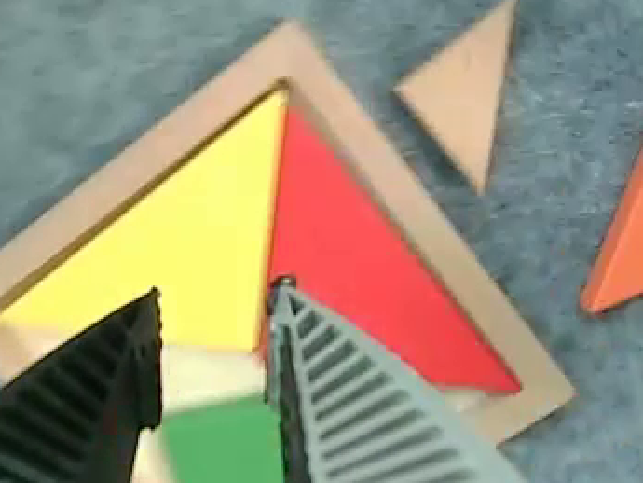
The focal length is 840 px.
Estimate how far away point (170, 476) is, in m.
0.232
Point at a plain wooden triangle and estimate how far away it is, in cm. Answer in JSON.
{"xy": [453, 92], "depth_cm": 19.9}
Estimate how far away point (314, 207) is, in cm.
20.8
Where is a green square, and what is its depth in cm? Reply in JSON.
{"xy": [220, 446], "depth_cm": 22.4}
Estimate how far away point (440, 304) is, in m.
0.211
